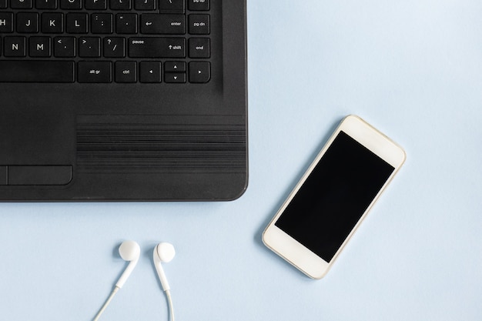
Give an estimate of the overall length of the shift key at column 157, row 47.
a: 29 mm
b: 43 mm
Answer:
b
Say which is physically larger, the white earbud at column 165, row 258 or the white smartphone at column 333, row 197.
a: the white earbud
b: the white smartphone
Answer:
b
Along its longest axis, how long is the enter key at column 162, row 24?
a: 16 mm
b: 137 mm
c: 33 mm
d: 68 mm
Answer:
c
Not the length, the width: how wide is the white smartphone at column 333, row 197?
a: 58 mm
b: 13 mm
c: 27 mm
d: 125 mm
Answer:
a
